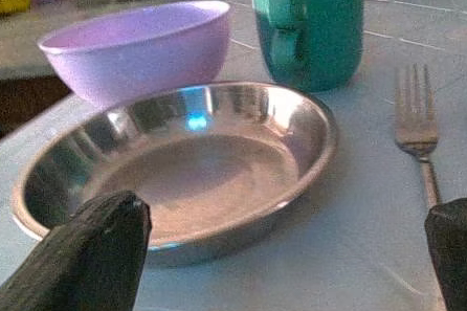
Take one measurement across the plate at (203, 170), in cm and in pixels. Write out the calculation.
Actual size ~ 14.0 cm
Endpoints: (18, 224), (335, 133)
Size in the image = sqrt((335 - 18)**2 + (224 - 133)**2) = 330 px
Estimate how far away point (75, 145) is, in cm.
23.9
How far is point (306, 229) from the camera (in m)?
0.19
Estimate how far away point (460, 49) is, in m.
0.35
